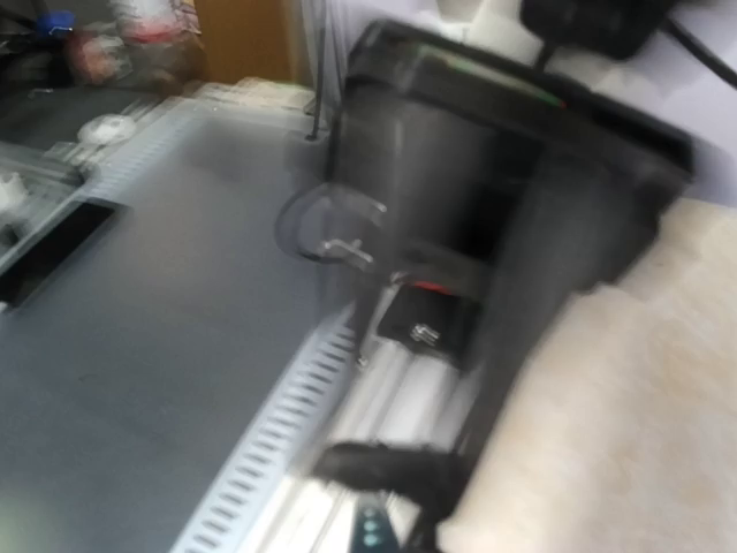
Which of these is closer to the viewer: the surface at (287,280) or the surface at (714,456)? Answer: surface at (714,456)
i need the depth for the surface at (143,396)
(in cm) Answer: 42.6
Depth-wise, how much farther is the surface at (25,282) than the surface at (617,143)? (in cm) Answer: 42.0
Depth order question: does the surface at (242,512) come after the surface at (133,217) going away from the camera? Write 1 for yes and 0 for no. Answer: 0
